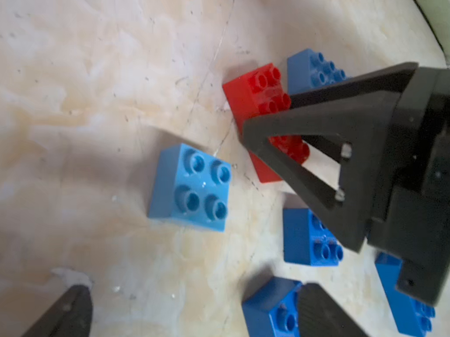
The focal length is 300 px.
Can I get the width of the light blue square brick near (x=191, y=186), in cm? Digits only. 3.6
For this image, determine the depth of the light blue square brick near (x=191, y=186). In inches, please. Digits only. 5.2
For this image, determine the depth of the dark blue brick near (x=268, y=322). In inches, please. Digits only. 5.8
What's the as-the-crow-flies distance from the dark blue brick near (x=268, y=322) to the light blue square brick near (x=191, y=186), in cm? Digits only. 7.9
